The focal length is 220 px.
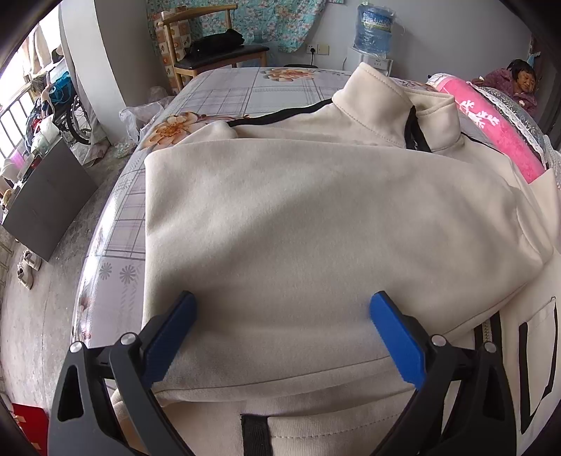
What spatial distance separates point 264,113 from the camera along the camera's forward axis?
0.227m

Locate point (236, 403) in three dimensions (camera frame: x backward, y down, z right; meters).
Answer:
(-0.084, 0.086, -0.023)

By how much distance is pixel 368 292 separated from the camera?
0.108m

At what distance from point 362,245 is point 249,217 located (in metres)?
0.067

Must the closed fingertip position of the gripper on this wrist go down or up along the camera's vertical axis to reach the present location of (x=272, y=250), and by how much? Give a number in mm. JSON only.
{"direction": "up", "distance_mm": 27}

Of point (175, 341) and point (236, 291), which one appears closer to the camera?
point (175, 341)

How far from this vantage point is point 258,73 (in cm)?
32.2

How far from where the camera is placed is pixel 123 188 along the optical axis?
169 millimetres

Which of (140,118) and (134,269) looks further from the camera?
(140,118)

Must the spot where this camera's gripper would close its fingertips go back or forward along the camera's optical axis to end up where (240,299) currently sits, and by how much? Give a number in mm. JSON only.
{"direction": "back", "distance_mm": 24}

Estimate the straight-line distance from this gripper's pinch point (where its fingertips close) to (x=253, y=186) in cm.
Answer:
6.8

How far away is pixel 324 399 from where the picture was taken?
0.267 ft

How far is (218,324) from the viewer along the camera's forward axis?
10.1cm

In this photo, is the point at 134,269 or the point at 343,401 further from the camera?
the point at 134,269

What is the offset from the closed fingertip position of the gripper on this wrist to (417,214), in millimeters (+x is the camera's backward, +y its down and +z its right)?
(-1, -51, 98)

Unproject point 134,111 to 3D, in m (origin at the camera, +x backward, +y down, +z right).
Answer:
(-0.848, -0.704, -0.824)

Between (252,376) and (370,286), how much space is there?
78 mm

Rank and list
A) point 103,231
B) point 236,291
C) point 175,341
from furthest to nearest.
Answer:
point 103,231 → point 236,291 → point 175,341

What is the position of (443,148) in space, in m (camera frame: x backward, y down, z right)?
(-0.184, -0.103, 0.191)

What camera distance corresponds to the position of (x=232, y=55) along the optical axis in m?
0.679

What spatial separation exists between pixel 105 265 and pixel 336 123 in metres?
0.243

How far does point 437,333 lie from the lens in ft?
0.298

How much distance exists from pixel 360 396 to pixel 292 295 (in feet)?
0.219

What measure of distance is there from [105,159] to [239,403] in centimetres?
156.1

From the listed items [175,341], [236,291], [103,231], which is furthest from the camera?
[103,231]

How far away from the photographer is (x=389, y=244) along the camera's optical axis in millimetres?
122
